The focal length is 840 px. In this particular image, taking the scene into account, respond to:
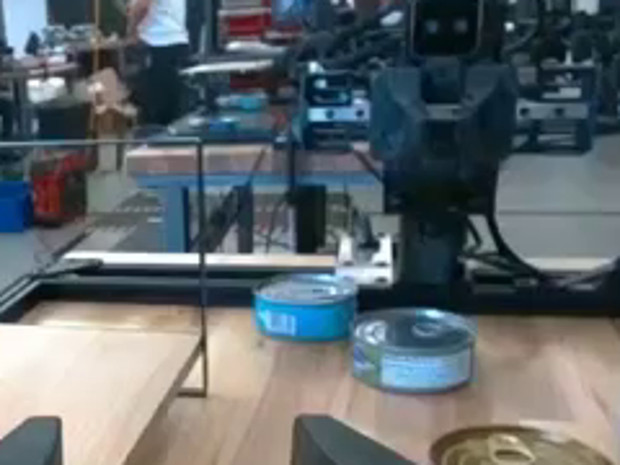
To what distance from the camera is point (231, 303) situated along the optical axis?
78.7 cm

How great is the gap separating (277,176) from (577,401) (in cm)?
129.4

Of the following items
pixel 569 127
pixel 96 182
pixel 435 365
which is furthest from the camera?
pixel 96 182

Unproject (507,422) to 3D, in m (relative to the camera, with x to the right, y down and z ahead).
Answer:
(0.120, 0.120, 0.556)

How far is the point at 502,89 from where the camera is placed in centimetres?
57.2

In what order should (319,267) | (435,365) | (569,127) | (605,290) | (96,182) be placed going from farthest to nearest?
1. (96,182)
2. (319,267)
3. (605,290)
4. (569,127)
5. (435,365)

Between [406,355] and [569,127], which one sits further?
[569,127]

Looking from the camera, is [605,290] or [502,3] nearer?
[502,3]

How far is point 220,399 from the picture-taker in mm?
581

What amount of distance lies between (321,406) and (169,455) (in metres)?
0.118

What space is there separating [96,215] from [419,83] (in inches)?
173.62

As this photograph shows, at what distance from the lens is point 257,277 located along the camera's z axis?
83.3 centimetres

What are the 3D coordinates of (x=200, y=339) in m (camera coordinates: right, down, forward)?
(-0.075, 0.074, 0.574)

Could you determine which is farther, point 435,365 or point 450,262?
point 450,262

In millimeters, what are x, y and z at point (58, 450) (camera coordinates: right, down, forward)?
(-28, 25, 90)

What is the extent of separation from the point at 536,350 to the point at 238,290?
259mm

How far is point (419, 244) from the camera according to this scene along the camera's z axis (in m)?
0.760

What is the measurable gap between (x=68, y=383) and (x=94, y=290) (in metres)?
0.307

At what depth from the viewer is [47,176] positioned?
465.2 cm

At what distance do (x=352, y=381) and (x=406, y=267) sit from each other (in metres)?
0.175

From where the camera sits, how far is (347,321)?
0.707 metres

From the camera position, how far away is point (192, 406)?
566mm

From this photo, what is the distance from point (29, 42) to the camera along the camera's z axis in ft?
15.173
